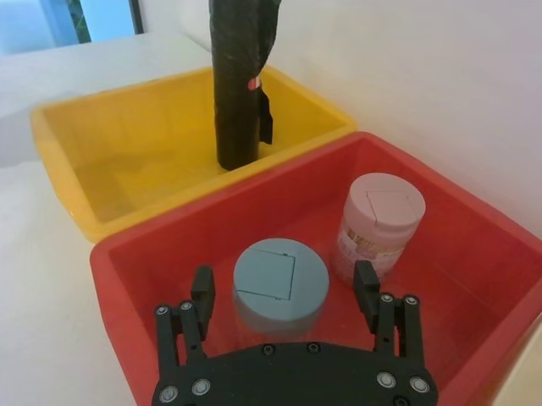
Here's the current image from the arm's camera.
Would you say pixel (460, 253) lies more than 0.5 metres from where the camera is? no
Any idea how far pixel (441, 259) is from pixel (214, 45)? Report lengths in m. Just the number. 0.244
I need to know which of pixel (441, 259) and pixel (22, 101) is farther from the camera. pixel (22, 101)
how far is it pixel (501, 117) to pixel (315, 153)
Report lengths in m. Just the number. 0.144
